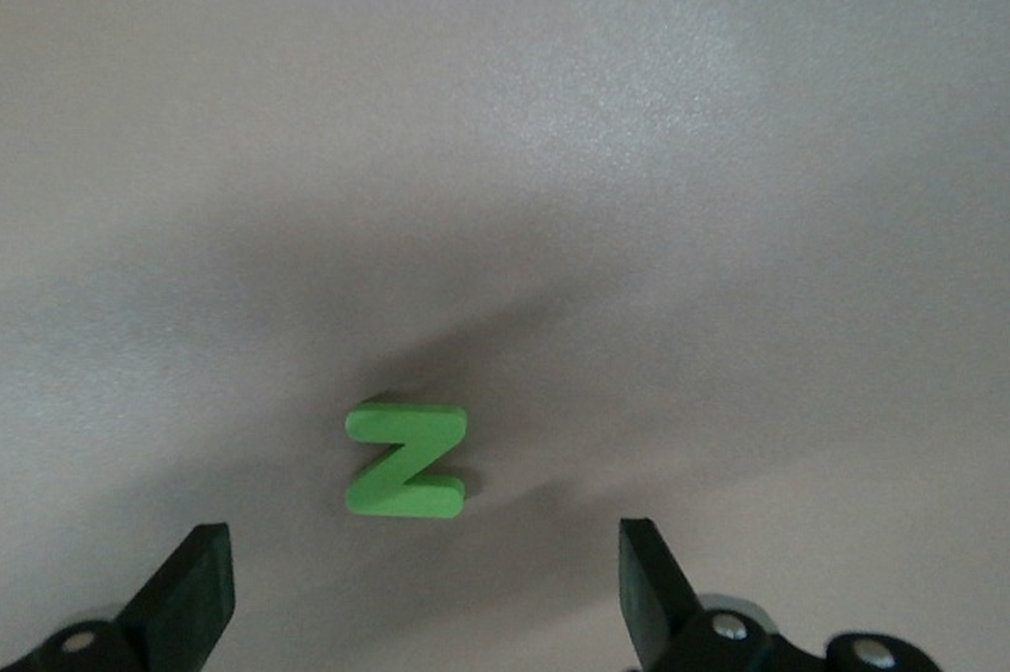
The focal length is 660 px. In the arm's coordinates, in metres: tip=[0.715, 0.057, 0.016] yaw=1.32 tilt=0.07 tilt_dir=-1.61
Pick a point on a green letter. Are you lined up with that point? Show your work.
Green letter: pixel (389, 487)
Spot straight below the gripper: (433, 504)
Error right in the image ≈ -0.012 m
Error up in the image ≈ 0.005 m
Image right, in the arm's axes = (cos(yaw), sin(yaw)) = (cos(1.32), sin(1.32)) = (0.248, 0.969)
Image up, in the arm's axes = (-sin(yaw), cos(yaw)) = (-0.969, 0.248)
Move = error right × image right + error up × image up = -0.012 × (0.248, 0.969) + 0.005 × (-0.969, 0.248) = (-0.008, -0.010) m
New position = tip + move = (0.715, 0.057) + (-0.008, -0.010) = (0.707, 0.047) m
Distance to move = √((-0.008)² + (-0.010)²) = 0.013 m
Lined up (within 0.02 m)? 0.013 < 0.02, so yes
